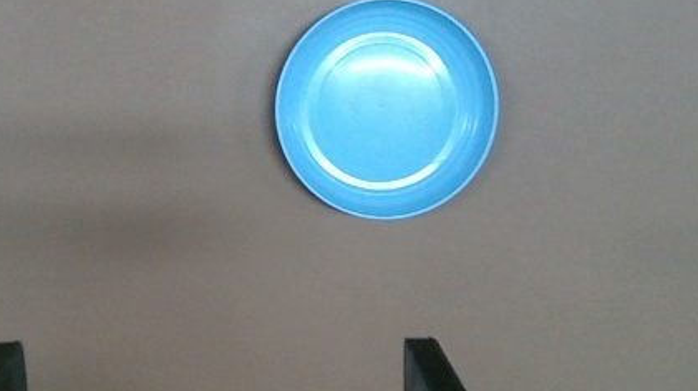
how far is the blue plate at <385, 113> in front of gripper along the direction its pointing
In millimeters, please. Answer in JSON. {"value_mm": 424}
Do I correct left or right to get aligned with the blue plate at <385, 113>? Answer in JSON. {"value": "right"}
